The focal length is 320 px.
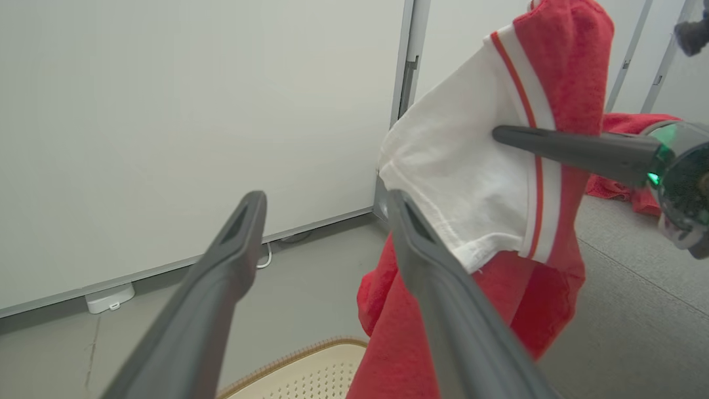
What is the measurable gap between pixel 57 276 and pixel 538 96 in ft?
2.684

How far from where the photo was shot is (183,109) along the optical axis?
567 mm

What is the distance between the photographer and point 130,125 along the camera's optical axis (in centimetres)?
53.1

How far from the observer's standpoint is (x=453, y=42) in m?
0.819

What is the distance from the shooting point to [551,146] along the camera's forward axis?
18.1 cm

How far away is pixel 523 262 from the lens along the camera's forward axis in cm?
22.9

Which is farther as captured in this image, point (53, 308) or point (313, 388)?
point (53, 308)

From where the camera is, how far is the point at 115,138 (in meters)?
0.529

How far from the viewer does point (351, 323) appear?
2.291ft

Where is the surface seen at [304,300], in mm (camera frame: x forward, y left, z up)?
(743, 114, -231)

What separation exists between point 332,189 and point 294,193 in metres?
0.110

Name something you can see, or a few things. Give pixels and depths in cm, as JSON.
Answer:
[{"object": "garment", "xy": [546, 82], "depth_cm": 17.9}]

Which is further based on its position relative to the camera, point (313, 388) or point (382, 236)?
point (382, 236)

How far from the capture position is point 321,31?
63.4cm

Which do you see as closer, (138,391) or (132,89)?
(138,391)

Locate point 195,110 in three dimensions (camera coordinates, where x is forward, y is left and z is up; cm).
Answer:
(57.8, 30.1, 16.8)

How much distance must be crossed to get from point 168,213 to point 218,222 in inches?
4.23

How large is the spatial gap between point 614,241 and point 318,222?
0.626 m
